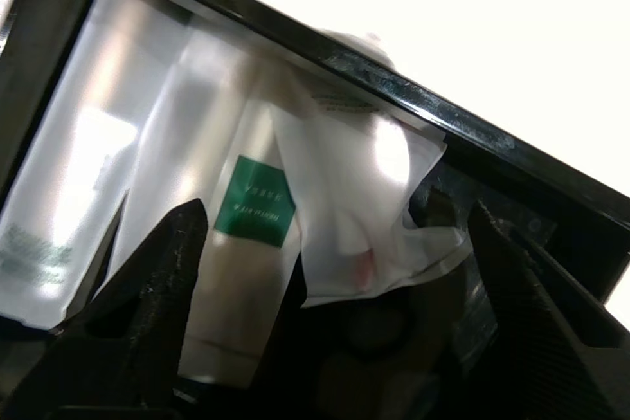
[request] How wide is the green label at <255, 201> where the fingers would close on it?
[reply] roughly 1.0 inches
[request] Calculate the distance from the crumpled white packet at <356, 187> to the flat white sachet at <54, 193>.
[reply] roughly 4.3 inches
